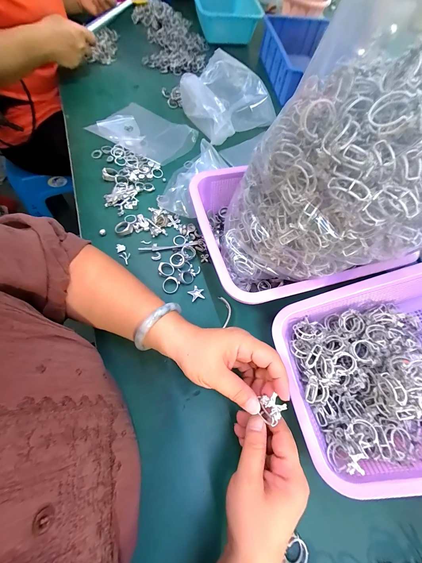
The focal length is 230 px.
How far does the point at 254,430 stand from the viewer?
226mm

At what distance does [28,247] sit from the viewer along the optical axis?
231 millimetres

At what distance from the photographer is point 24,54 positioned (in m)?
0.476

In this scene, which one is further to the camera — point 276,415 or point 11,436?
point 276,415

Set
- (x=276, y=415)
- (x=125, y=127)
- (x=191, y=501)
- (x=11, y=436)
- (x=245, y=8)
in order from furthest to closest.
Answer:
(x=245, y=8)
(x=125, y=127)
(x=191, y=501)
(x=276, y=415)
(x=11, y=436)

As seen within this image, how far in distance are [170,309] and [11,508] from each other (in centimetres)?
18.3

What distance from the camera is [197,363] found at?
0.754 feet

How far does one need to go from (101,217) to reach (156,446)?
1.132ft

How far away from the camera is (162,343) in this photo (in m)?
0.249

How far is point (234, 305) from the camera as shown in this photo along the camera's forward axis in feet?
1.157

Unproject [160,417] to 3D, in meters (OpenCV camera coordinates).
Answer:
(-0.062, 0.167, 0.289)

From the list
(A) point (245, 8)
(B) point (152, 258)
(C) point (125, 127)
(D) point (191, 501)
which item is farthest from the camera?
(A) point (245, 8)

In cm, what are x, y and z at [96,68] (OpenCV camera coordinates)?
(-28.1, -52.0, 57.5)

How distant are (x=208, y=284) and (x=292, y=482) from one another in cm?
24.6

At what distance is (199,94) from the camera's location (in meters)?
0.496

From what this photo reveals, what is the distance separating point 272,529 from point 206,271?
28.9 centimetres

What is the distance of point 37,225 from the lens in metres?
0.253

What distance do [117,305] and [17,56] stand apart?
0.595m

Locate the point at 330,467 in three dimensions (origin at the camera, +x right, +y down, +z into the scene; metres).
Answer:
(0.120, 0.186, 0.236)

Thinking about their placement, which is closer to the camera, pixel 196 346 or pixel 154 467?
pixel 196 346

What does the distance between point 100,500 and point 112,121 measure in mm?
604

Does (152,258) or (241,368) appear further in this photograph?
(152,258)

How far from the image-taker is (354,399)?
0.281 metres
